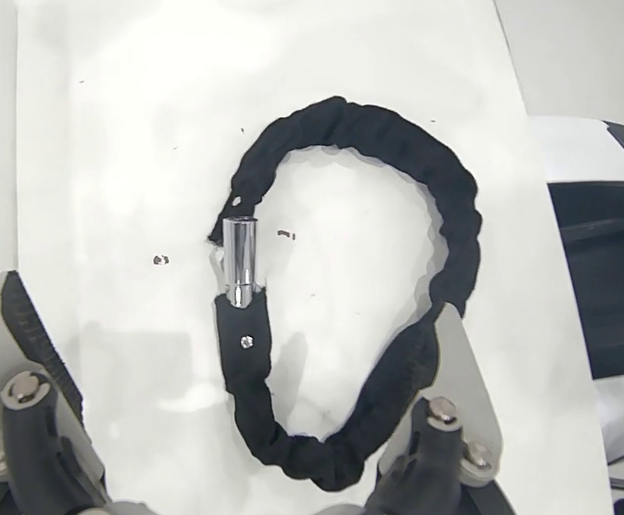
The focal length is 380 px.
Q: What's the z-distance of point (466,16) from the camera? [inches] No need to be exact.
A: 14 inches.
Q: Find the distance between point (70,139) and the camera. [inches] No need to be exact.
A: 9 inches.
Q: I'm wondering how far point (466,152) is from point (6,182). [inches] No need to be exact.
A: 12 inches.
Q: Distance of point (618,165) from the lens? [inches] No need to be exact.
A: 29 inches.
